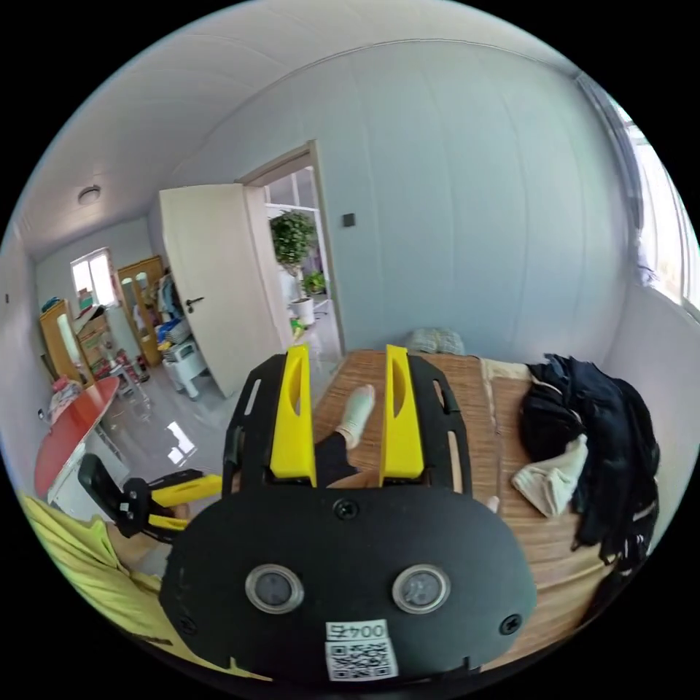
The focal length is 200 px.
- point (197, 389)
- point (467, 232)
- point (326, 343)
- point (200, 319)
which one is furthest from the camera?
point (326, 343)

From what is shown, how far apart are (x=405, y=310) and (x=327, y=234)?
853mm

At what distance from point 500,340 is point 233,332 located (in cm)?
227.0

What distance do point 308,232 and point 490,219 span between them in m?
2.239

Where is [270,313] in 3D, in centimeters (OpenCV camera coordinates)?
(-89.0, -46.5, 210.2)

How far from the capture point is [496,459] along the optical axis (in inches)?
19.60

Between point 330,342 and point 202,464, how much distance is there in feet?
6.338

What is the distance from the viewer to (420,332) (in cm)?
140.1

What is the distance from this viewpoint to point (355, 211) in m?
1.264

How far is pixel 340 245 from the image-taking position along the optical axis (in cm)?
144.0

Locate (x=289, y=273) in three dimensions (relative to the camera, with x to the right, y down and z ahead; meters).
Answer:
(-0.916, -1.220, 2.804)

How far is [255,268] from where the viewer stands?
5.986 feet

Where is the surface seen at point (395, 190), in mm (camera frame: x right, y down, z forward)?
(292, -1109, 1092)

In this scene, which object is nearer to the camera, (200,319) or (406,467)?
(406,467)

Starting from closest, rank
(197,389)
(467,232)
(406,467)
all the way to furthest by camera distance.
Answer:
(406,467), (467,232), (197,389)

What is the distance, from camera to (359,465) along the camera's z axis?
584 millimetres

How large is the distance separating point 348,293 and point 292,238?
1331mm

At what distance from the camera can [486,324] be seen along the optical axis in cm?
130.8

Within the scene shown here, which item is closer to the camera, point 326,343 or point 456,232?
point 456,232

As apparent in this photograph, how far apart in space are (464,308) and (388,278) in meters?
0.598

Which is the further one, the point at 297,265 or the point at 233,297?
the point at 297,265

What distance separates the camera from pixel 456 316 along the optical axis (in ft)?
4.522

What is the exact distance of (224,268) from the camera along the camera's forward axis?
1514 mm
